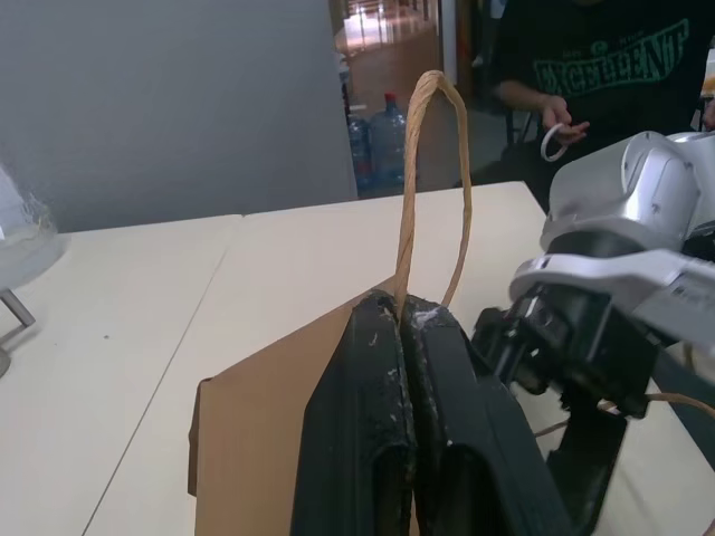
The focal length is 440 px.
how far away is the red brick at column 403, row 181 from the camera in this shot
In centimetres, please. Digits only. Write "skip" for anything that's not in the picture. skip
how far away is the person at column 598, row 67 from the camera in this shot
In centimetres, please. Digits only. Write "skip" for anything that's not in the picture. 92.1
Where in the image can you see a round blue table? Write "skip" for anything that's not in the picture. skip
